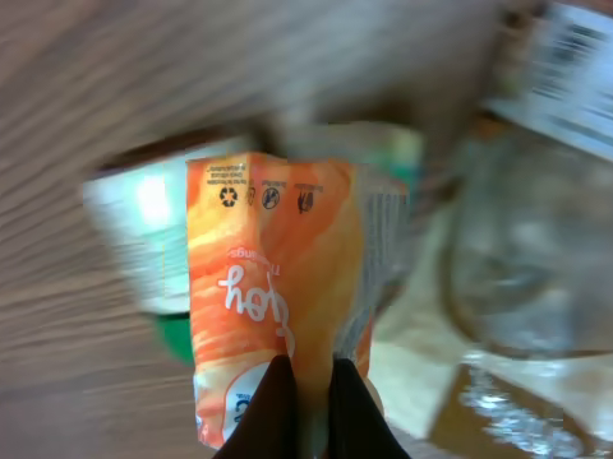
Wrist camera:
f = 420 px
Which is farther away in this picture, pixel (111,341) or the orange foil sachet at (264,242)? Pixel (111,341) is further.
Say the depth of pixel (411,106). About 175 millimeters from the camera.
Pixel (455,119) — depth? It's about 174 millimeters away.
